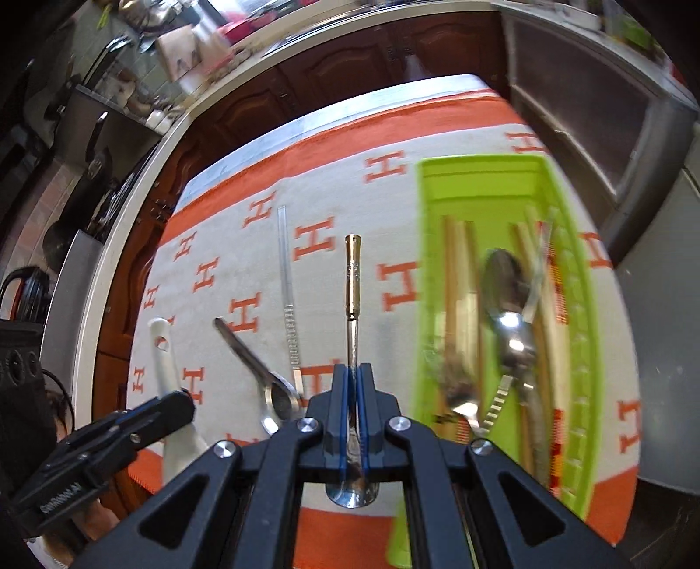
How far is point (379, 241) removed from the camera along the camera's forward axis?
0.236 meters

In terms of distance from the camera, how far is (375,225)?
0.803 feet

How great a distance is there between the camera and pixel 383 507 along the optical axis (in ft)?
0.497

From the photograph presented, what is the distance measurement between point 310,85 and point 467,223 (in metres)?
0.786

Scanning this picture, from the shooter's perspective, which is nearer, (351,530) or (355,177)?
(351,530)

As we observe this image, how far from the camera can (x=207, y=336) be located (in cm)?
28.1

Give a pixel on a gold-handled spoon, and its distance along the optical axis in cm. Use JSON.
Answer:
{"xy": [352, 272], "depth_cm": 13.5}

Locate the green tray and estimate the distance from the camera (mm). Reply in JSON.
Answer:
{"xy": [481, 175], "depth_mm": 192}

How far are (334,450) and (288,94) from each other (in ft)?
3.072

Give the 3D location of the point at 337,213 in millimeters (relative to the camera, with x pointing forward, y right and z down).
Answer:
(269, -14, -91)

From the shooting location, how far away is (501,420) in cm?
14.6

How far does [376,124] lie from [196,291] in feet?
1.102

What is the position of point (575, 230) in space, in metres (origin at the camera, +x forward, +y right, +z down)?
(0.128, 0.150, -0.047)

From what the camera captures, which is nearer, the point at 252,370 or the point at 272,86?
the point at 252,370

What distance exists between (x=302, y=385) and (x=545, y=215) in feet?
0.825

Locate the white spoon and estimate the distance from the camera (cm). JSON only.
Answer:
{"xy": [160, 350], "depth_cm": 11.7}

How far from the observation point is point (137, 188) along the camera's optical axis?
1.494 feet

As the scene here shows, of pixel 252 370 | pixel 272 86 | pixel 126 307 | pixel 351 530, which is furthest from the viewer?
pixel 272 86

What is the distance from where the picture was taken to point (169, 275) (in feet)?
1.227

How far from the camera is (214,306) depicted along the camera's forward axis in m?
0.294
